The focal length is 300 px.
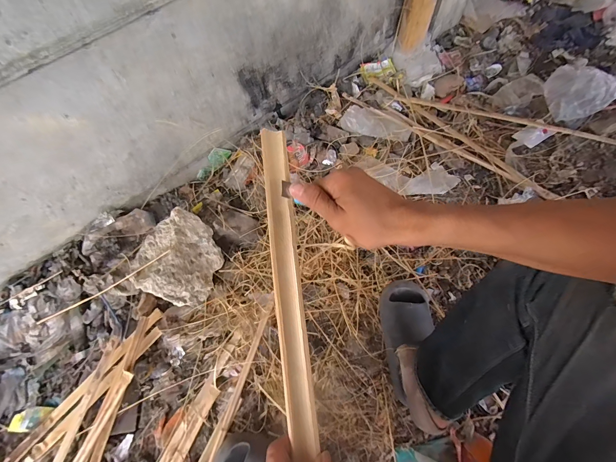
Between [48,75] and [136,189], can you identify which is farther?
[136,189]

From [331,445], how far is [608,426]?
48.8 centimetres

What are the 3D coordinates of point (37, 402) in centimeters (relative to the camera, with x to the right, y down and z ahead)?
(-63.9, 40.5, 70.6)

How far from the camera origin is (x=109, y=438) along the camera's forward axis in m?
0.654

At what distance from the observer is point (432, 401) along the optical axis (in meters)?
0.560

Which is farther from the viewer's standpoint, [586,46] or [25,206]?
[586,46]

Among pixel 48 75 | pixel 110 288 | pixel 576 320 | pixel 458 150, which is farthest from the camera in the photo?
pixel 458 150

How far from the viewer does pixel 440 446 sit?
2.111 feet

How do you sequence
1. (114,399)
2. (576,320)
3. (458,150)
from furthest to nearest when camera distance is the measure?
(458,150) > (114,399) > (576,320)

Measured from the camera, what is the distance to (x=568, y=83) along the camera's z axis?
0.849 meters

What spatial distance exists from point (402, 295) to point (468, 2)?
3.515ft

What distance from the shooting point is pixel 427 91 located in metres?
1.021

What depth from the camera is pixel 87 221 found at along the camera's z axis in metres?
0.791

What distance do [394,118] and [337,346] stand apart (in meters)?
0.715

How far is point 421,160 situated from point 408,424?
70.3cm

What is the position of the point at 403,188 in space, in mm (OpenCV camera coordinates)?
(282, -126, 882)

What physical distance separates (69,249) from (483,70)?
138.2cm

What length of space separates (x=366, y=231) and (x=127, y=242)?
30.14 inches

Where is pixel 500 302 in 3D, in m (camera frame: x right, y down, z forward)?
(0.270, 0.101, 0.420)

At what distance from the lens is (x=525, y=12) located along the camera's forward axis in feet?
3.537

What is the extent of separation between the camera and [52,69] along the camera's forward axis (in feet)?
1.729

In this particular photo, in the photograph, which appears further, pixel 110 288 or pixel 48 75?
pixel 110 288

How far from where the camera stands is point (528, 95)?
37.05 inches
